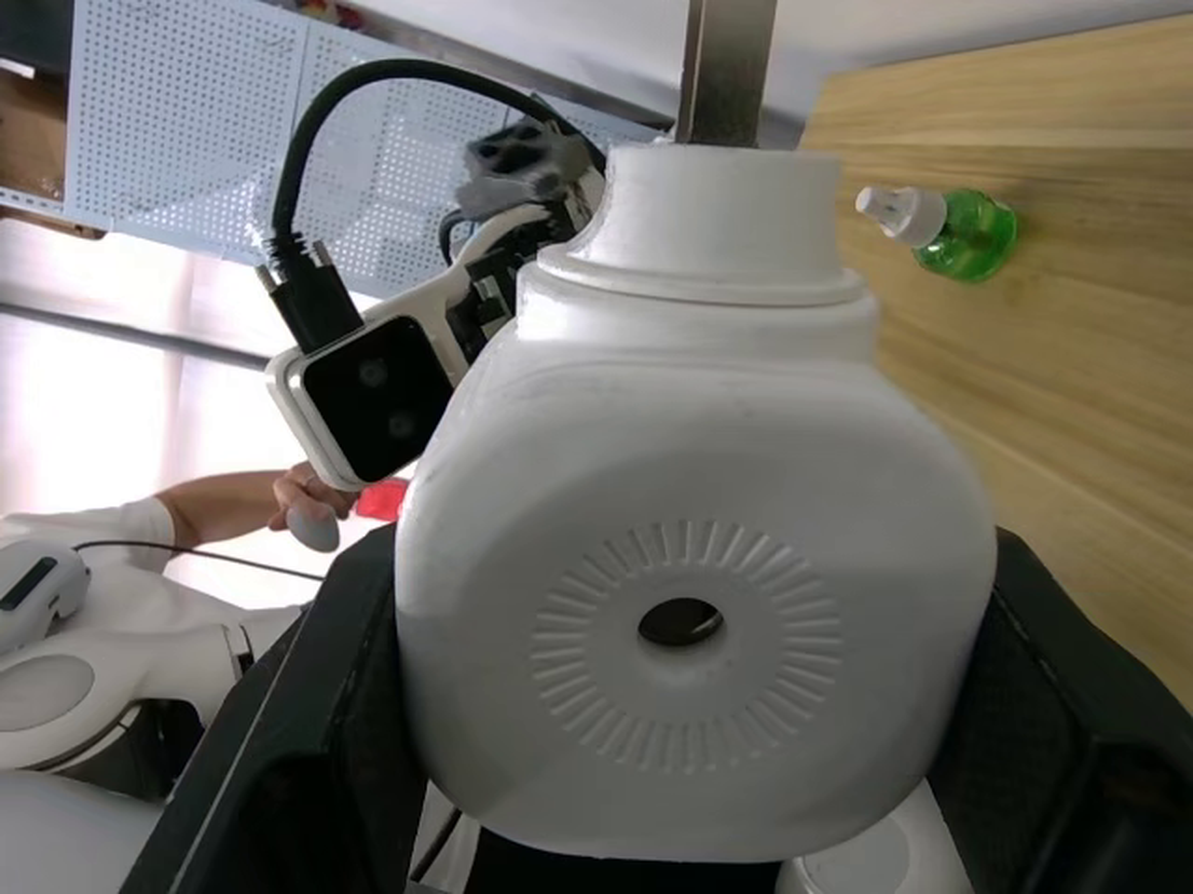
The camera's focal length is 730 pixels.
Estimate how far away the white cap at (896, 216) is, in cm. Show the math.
Real size ≈ 3.8 cm
Endpoints: (867, 215), (943, 219)
Size in the image = √((943 − 867)² + (219 − 215)²) = 76 px
Depth = focal length × real size ÷ size in the image = 730 × 3.8 ÷ 76 = 36.5 cm
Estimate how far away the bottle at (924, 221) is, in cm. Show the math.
Real size ≈ 8.5 cm
Endpoints: (857, 199), (1011, 250)
Size in the image = √((1011 − 857)² + (250 − 199)²) = 162 px
Depth = focal length × real size ÷ size in the image = 730 × 8.5 ÷ 162 = 38.3 cm
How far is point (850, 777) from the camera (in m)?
0.075
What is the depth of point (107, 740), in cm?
28.9
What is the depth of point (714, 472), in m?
0.063
